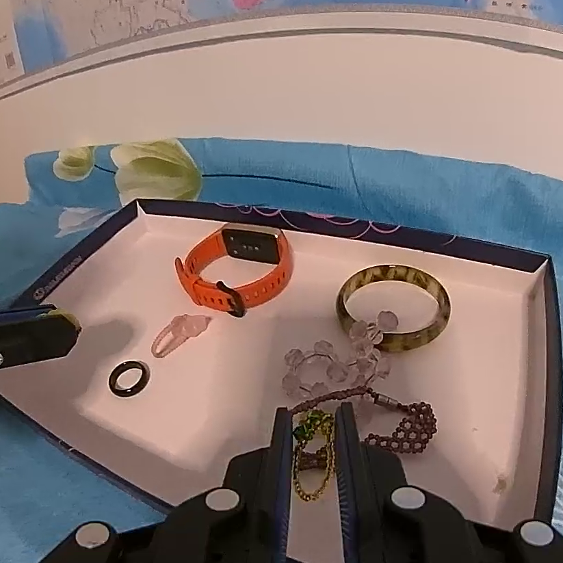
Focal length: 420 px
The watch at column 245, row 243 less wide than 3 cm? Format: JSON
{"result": false}
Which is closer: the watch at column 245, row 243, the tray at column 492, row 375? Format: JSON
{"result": "tray"}
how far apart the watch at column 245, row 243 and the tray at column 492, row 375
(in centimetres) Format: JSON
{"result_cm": 16.8}
